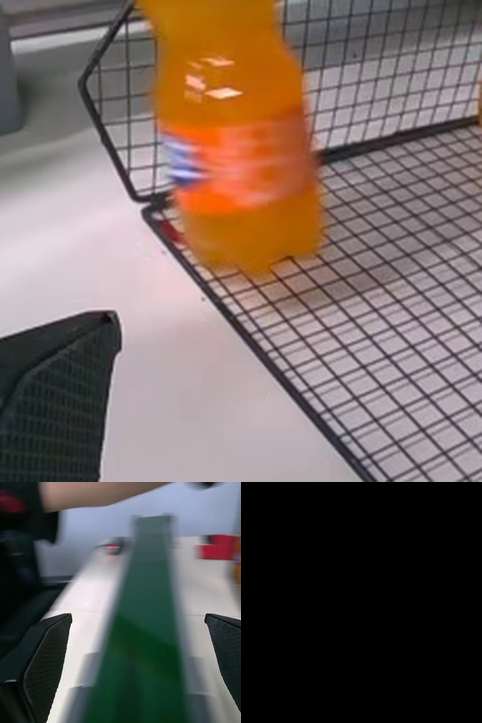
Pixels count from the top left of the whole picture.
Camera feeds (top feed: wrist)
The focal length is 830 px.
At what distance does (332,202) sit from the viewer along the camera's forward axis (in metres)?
0.415

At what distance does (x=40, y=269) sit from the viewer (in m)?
0.364

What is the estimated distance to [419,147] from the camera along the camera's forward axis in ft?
1.518

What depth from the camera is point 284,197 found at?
32.2 cm

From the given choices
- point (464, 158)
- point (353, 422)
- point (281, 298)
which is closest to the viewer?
point (353, 422)

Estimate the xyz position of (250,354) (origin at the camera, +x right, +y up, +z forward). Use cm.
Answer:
(0.4, -4.5, 32.3)

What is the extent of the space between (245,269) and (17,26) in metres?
0.189

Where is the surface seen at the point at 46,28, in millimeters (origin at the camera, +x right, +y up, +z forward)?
(-99, 110, 446)

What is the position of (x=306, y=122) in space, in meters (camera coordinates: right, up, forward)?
(0.026, 0.045, 0.320)

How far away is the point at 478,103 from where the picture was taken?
1.683ft

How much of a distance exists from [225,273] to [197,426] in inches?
3.55

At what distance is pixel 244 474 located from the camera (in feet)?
0.903

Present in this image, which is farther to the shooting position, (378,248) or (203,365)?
(378,248)

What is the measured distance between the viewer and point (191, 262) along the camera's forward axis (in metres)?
0.371

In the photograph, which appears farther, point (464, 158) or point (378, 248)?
point (464, 158)

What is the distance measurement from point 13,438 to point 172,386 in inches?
9.39

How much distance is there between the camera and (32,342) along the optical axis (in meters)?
0.085

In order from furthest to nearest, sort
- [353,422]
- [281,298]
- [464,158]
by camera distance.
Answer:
[464,158] → [281,298] → [353,422]

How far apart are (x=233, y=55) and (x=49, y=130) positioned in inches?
7.55

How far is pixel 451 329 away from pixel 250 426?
10.0cm

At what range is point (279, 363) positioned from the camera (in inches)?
12.57
